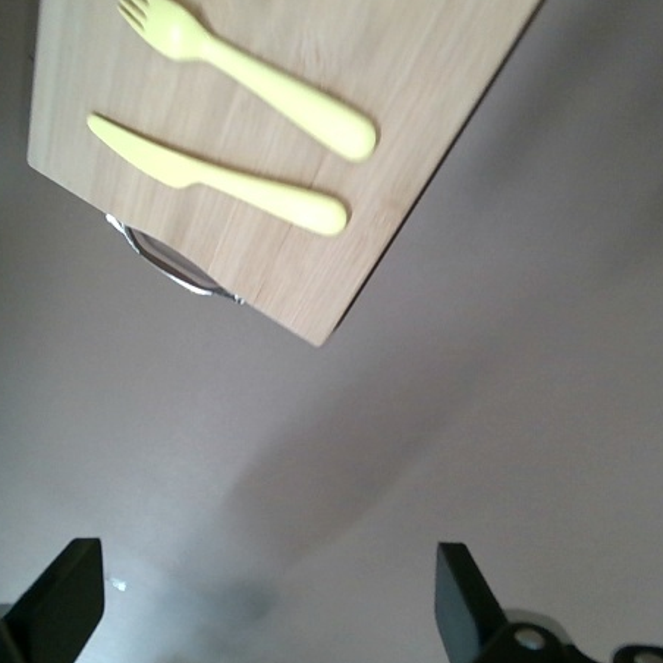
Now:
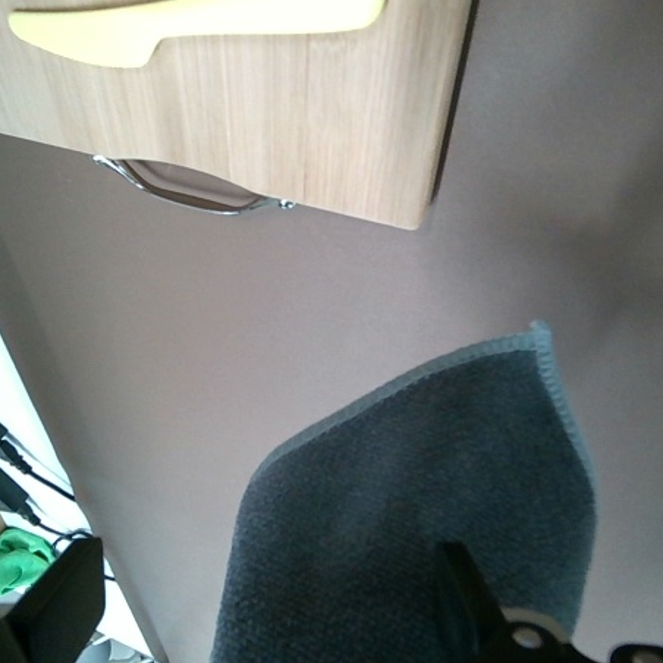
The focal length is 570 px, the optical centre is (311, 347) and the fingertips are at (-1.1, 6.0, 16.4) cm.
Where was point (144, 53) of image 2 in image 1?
[181, 182]
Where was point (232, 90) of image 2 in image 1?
[232, 226]
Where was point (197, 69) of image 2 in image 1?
[213, 206]
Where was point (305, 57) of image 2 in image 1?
[286, 231]
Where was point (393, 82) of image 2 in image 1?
[334, 265]
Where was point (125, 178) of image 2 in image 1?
[123, 236]
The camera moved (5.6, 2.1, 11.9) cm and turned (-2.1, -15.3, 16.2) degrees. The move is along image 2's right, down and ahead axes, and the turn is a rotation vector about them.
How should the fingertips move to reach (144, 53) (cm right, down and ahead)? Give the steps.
Same point in image 1: (181, 182)
Lens distortion: small
With the camera's turn undone = (181, 182) rotated by (2.1, 15.3, -16.2) degrees = (290, 186)
Shift in x = 290 − 144 = 146 px
Pixels from centre = 290 − 311 = -21 px
Depth = (focal length × move right − pixels from centre × move ahead) / shift = (570 × 5.6 − (-21) × 11.9) / 146 = (3192 − (-249.9)) / 146 = 3441.9 / 146 = 23.6 cm
Right of the camera ≈ -7.0 cm
Down from the camera ≈ -12.3 cm
From the fingertips = (right, down, depth) − fingertips = (-7.0, -12.3, 23.6) − (-1.1, 6.0, 16.4) = (-5.9, -18.3, 7.2) cm
Between the fingers? no
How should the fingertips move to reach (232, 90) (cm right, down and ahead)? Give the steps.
Same point in image 1: (232, 226)
Lens distortion: small
With the camera's turn undone = (232, 226) rotated by (2.1, 15.3, -16.2) degrees = (349, 211)
Shift in y = 211 − 90 = 121 px
Pixels from centre = 211 − 347 = -136 px
Depth = (focal length × move down − pixels from centre × move ahead) / shift = (570 × 2.1 − (-136) × 11.9) / 121 = (1197 − (-1618.4)) / 121 = 2815.4 / 121 = 23.3 cm
Right of the camera = (x − centre x) × depth / focal length = (232 − 311) × 23.3 / 570 = -3.2 cm
Down from the camera = (y − centre y) × depth / focal length = (90 − 347) × 23.3 / 570 = -10.5 cm
From the fingertips = (right, down, depth) − fingertips = (-3.2, -10.5, 23.3) − (-1.1, 6.0, 16.4) = (-2.1, -16.5, 6.9) cm
Between the fingers? no
